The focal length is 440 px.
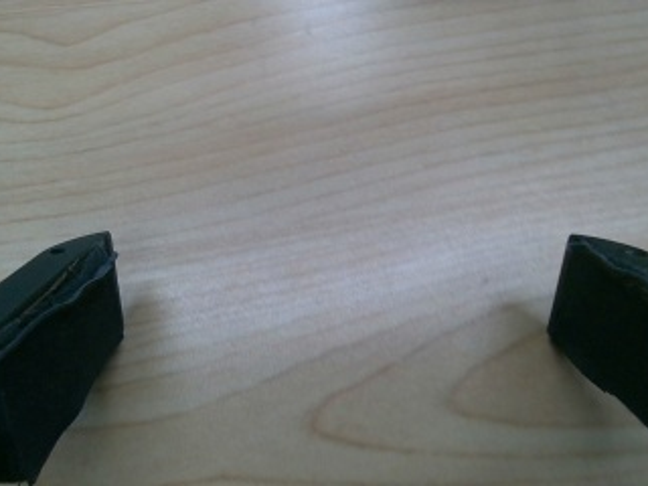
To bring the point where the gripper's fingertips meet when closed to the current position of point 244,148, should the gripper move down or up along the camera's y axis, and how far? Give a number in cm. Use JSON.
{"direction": "up", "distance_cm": 2.7}

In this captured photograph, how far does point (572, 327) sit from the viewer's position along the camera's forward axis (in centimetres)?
8.3

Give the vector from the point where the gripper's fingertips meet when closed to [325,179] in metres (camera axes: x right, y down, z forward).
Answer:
(-0.001, -0.019, 0.003)

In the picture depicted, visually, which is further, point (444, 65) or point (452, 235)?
point (444, 65)

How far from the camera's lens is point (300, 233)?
0.353 ft

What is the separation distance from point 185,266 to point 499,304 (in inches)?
2.88

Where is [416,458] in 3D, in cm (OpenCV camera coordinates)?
(1.8, 4.3, 8.8)

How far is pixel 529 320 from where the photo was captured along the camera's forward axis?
10.2 cm

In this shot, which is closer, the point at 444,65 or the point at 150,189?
the point at 150,189

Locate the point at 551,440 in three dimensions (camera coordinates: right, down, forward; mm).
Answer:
(45, 40, 91)

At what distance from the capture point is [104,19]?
0.134 m

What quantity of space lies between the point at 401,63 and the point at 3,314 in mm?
120

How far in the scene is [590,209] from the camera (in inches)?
4.55

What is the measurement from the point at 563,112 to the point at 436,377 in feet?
0.280

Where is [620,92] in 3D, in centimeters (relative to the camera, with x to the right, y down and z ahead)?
(8.5, -4.4, 13.3)

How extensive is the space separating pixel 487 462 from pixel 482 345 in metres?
0.023

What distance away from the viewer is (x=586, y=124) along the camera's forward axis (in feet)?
0.417

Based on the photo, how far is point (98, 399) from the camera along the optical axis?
0.289ft

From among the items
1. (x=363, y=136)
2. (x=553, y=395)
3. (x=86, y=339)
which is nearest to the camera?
(x=86, y=339)

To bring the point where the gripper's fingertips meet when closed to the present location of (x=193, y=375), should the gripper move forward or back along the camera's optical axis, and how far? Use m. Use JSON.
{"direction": "back", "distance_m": 0.020}

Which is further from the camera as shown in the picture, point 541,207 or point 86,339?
point 541,207

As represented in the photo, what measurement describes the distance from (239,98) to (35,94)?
59 millimetres

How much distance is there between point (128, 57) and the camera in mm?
128

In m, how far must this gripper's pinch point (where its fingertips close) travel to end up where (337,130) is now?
0.034

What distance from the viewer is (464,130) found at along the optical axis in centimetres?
12.4

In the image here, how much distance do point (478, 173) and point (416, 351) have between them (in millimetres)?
51

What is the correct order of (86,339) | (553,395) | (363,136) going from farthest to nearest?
(363,136) → (553,395) → (86,339)
